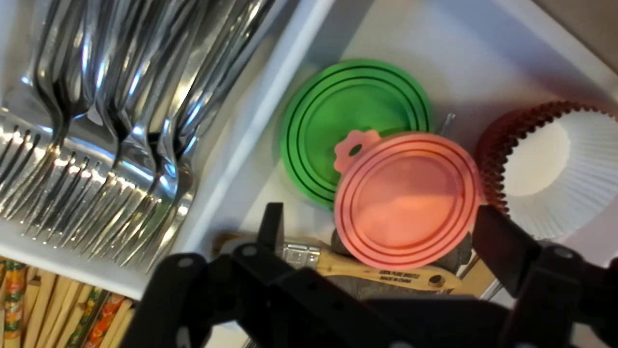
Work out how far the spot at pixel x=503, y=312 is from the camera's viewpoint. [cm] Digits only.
8.9
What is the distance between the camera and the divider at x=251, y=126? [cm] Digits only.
15.8
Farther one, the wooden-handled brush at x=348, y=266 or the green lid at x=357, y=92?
wooden-handled brush
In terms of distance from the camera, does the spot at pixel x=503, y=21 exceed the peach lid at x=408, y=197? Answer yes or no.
no
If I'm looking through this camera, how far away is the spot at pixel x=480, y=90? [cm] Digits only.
20.2
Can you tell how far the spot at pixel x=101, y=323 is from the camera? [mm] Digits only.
227
